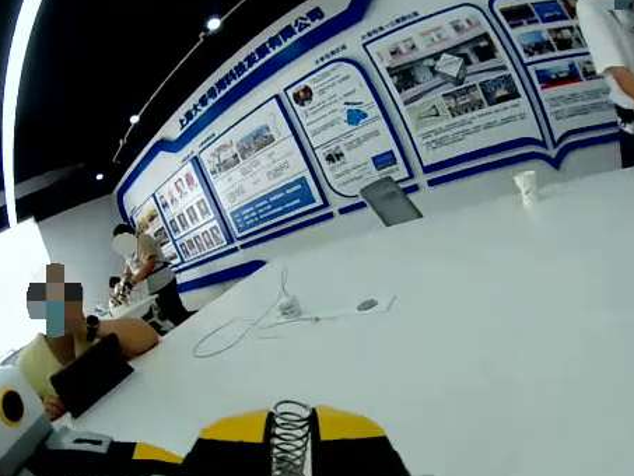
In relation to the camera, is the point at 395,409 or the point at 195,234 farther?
the point at 195,234

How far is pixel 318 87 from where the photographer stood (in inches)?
83.81

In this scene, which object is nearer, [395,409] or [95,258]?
[395,409]

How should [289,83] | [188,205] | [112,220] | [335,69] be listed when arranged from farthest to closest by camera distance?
[112,220] → [188,205] → [289,83] → [335,69]

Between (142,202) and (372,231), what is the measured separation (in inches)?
154.64

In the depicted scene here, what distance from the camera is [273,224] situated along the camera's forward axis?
9.311 ft

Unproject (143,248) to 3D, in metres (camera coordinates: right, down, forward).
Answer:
(-1.613, 0.064, 2.409)

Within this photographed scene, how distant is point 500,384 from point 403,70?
6.933 feet

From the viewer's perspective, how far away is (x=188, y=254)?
3.68 meters

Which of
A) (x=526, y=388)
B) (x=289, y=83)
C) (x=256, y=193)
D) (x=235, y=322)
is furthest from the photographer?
(x=256, y=193)

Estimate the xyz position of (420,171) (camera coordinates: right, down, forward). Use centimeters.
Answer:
(75.5, -49.5, 202.2)

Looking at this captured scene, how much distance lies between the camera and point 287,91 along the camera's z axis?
7.397 feet

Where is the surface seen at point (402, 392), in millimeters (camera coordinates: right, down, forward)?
(94, 161, 272)

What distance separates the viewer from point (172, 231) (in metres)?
3.66

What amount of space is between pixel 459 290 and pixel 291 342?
30.0cm

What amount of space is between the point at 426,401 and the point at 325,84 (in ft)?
7.56

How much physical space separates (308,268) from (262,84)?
6.743 feet

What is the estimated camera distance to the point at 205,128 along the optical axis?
2.78 metres

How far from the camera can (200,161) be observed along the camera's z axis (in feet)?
9.78

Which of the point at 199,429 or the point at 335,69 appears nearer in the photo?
the point at 199,429

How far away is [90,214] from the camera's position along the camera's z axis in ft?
12.47

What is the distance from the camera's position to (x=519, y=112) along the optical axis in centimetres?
151.8

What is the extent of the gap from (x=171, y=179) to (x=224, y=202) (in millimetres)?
937
